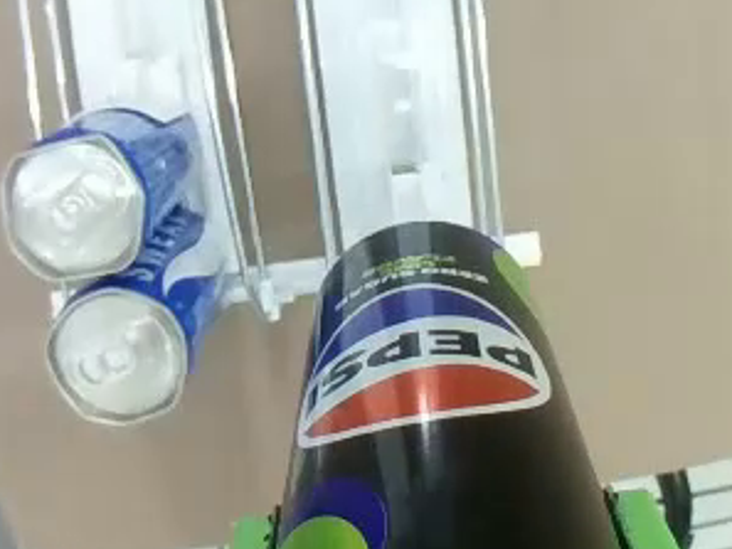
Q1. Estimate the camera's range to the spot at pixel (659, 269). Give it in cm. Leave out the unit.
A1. 45.4

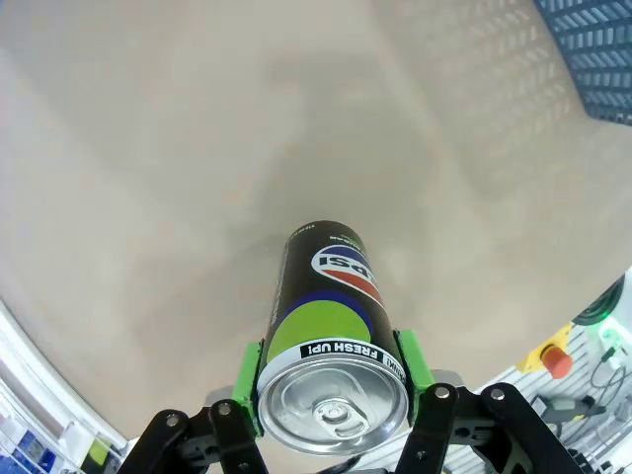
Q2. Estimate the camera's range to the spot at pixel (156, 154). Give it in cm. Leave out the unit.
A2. 23.4

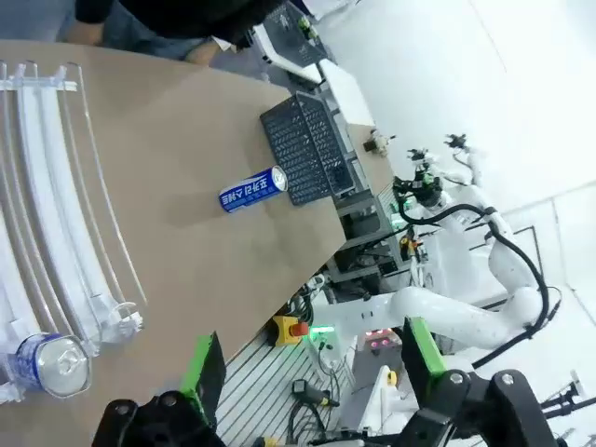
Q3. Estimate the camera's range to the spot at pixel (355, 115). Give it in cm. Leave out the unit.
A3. 281.8

